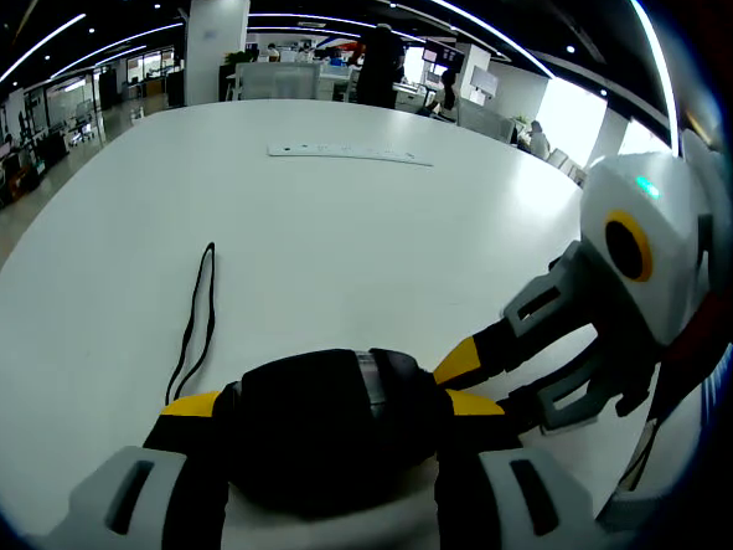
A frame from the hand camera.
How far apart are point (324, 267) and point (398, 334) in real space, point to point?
3.2 inches
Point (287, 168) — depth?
13.0 inches
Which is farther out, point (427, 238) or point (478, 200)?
point (478, 200)
